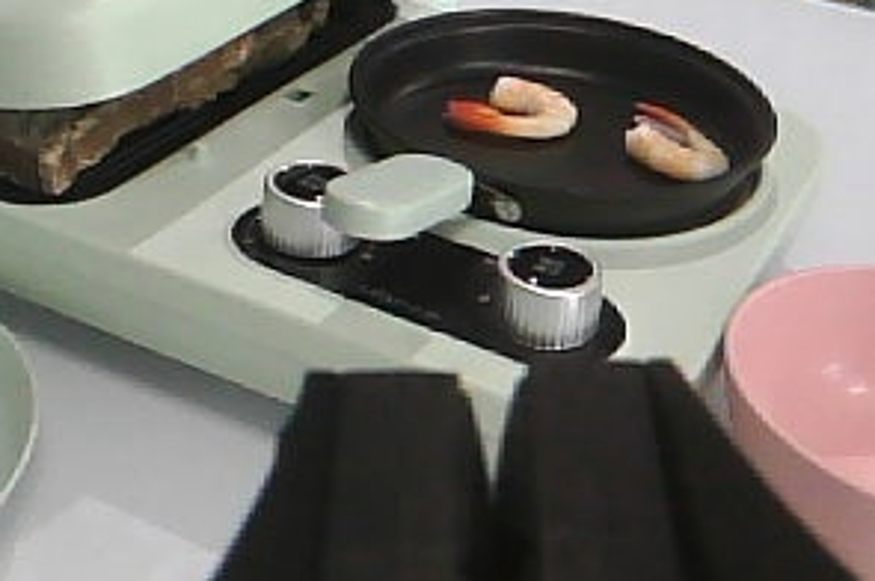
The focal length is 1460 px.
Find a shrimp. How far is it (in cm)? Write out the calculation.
Location: (529, 111)
Opposite edges: (446, 108), (576, 108)
Apparent size = 576 - 446 = 130 px
Real size ≈ 5.3 cm
Depth = focal length · real size / apparent size = 1460 · 5.3 / 130 = 59.5 cm
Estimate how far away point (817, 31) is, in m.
0.87
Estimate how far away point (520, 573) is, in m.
0.09
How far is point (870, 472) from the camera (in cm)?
47.2
